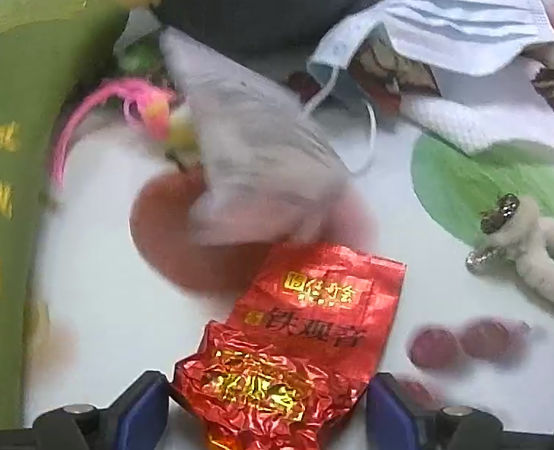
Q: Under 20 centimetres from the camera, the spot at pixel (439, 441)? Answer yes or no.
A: yes
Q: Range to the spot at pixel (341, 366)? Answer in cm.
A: 15.9 centimetres
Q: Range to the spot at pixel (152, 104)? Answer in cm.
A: 24.7 centimetres
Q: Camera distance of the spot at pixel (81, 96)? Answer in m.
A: 0.289 metres
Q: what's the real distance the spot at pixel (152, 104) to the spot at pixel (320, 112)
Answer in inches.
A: 3.6 inches
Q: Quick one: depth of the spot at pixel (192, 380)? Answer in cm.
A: 14.6 centimetres
